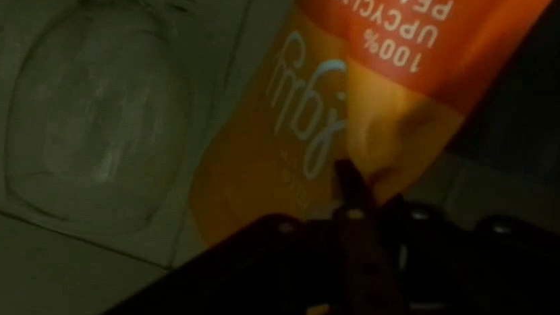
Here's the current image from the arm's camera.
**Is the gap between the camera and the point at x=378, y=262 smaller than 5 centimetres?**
no

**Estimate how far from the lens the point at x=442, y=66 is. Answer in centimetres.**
15.0 centimetres

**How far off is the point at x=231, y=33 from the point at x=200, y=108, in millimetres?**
52 millimetres

